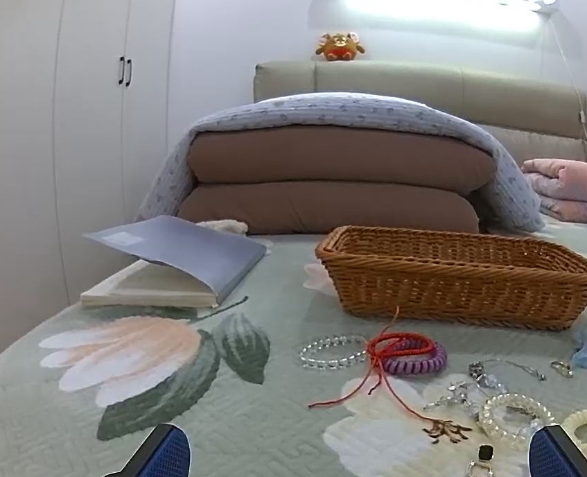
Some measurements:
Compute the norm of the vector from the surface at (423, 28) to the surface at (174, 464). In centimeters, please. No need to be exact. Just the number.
228
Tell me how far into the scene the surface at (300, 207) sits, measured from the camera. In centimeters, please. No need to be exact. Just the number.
84
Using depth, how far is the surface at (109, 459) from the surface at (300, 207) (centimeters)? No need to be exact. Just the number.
67
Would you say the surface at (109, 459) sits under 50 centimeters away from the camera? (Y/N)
Y.
